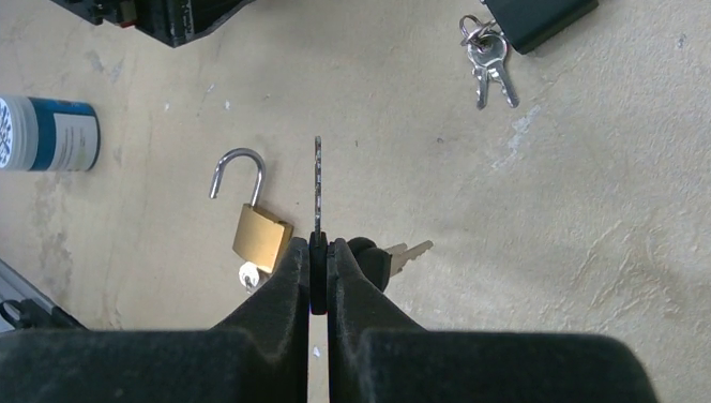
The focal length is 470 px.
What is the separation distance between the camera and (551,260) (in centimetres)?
19.1

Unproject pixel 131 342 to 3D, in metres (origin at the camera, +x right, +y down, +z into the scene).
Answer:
(-0.017, 0.010, 0.033)

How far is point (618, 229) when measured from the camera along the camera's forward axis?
0.177 meters

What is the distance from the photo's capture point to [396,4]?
0.225 metres

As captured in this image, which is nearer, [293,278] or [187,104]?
[293,278]

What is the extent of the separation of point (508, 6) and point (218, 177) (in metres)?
0.206

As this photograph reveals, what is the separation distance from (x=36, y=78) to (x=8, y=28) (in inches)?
4.43

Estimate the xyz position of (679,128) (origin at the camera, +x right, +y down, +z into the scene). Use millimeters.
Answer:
(111, -25, 165)

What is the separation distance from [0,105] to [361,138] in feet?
1.063

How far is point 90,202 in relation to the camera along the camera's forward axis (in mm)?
423

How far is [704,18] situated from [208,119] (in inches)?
10.43

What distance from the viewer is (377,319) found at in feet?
0.275

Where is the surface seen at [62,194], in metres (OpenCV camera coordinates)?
(-0.303, -0.007, 0.459)

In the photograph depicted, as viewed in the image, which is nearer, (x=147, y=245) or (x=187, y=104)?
(x=187, y=104)

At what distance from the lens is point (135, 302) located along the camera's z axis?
1.260 feet

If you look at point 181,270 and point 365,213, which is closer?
point 365,213

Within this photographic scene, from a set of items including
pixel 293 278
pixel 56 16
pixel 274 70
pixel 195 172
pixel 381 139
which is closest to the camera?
pixel 293 278

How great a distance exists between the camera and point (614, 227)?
178 millimetres

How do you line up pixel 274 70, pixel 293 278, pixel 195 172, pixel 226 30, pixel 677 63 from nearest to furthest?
pixel 293 278
pixel 677 63
pixel 274 70
pixel 226 30
pixel 195 172

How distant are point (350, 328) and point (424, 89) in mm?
162

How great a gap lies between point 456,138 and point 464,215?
35 mm

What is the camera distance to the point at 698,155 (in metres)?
0.163

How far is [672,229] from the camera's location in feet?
0.551
